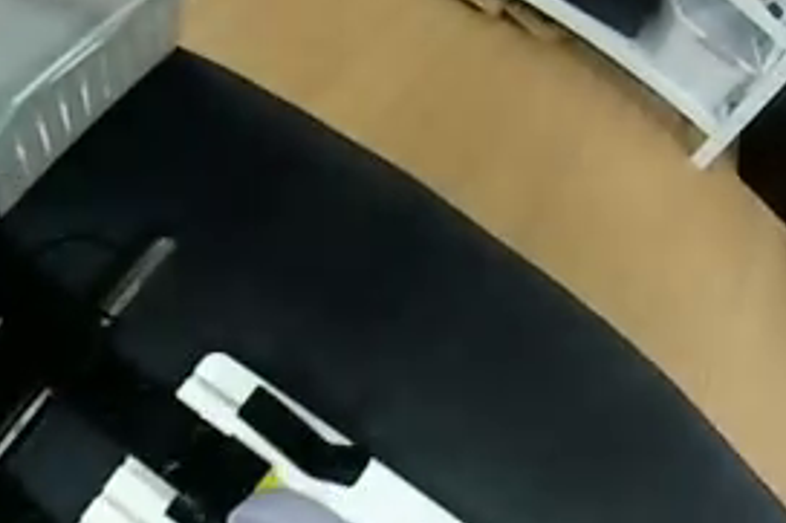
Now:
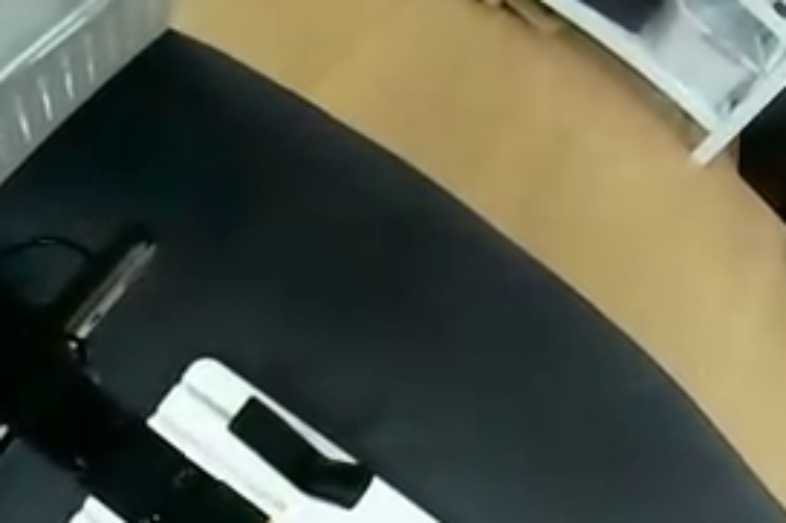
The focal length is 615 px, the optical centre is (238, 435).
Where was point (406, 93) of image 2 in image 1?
[407, 104]
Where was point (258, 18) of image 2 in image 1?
[262, 32]
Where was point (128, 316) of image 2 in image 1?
[147, 307]
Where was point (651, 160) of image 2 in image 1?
[650, 164]
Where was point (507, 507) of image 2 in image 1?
[500, 489]
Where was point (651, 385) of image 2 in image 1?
[638, 376]
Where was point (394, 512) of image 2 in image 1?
[391, 492]
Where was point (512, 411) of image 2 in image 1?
[504, 400]
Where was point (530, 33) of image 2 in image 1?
[529, 41]
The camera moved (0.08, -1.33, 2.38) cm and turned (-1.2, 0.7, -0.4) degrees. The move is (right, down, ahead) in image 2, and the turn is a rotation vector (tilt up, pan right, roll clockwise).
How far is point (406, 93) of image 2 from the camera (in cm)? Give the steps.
Match in image 1: (407, 104)
Lens distortion: too large to triangulate
Depth by eye ~ 124.5 cm
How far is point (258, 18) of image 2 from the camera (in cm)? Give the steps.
Match in image 1: (262, 32)
Lens distortion: too large to triangulate
Depth by eye ~ 127.5 cm
